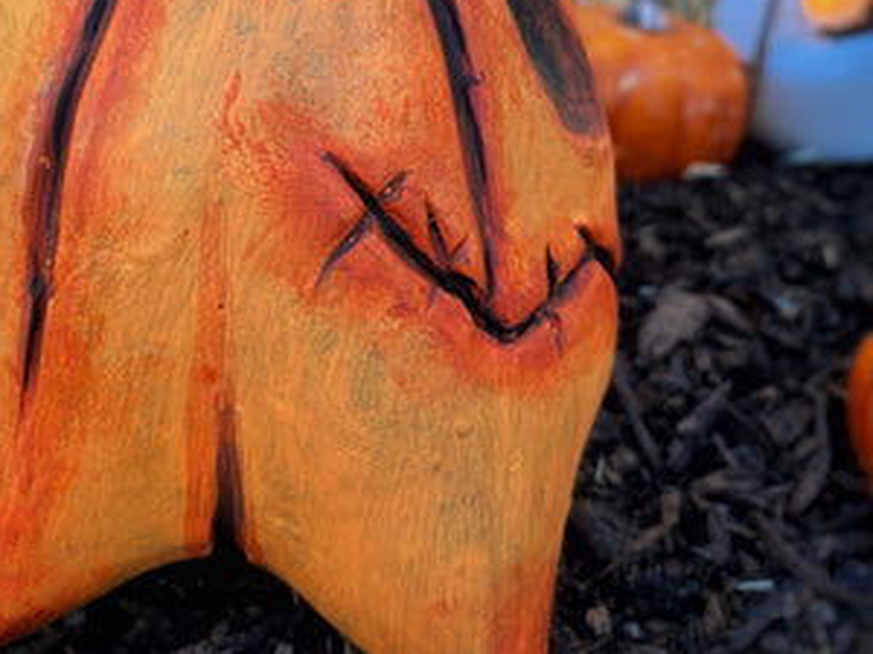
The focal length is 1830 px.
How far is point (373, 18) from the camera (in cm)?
19.9
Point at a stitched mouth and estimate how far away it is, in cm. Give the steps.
Pixel: (446, 257)
Edges: (324, 158), (615, 280)
Size in the image = √((615 − 324)² + (280 − 158)²) = 316 px
True size ≈ 3.4 cm
Depth = focal length × true size ÷ size in the image = 1830 × 3.4 ÷ 316 = 19.7 cm
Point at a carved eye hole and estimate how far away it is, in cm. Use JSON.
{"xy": [551, 42], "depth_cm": 21.5}
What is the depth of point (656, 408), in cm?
26.6
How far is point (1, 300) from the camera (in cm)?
20.7
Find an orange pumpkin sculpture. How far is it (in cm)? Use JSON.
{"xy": [269, 233], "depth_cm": 19.9}
